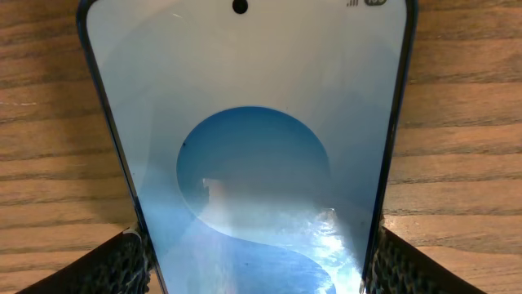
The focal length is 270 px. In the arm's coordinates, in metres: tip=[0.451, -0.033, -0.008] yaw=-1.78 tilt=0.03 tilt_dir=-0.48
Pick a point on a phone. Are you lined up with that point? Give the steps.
Phone: pixel (250, 86)
Where the gripper would land: (260, 241)
Error right in the image ≈ -0.003 m
Error up in the image ≈ 0.057 m
Image right, in the arm's axes = (cos(yaw), sin(yaw)) = (cos(-1.78), sin(-1.78)) = (-0.208, -0.978)
Image up, in the arm's axes = (-sin(yaw), cos(yaw)) = (0.978, -0.208)
Move = error right × image right + error up × image up = -0.003 × (-0.208, -0.978) + 0.057 × (0.978, -0.208) = (0.056, -0.009) m
Goal = tip + move = (0.451, -0.033) + (0.056, -0.009) = (0.507, -0.042) m
Distance to move = √(0.056² + (-0.009)²) = 0.057 m
Lined up (within 0.02 m)? 0.057 ≥ 0.02, so no
